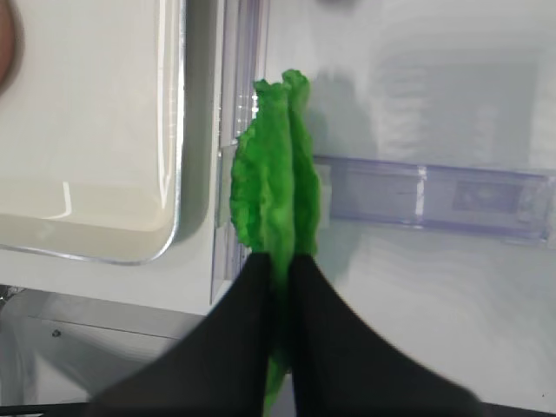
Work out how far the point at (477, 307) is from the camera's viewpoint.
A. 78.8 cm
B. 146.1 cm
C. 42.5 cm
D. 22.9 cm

D

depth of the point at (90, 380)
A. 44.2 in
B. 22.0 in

B

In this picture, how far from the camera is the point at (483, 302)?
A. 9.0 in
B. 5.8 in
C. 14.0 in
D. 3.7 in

A

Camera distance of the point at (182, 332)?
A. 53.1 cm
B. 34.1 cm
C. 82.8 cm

A

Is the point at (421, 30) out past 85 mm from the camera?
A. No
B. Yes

B

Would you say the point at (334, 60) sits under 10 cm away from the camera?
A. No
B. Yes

A

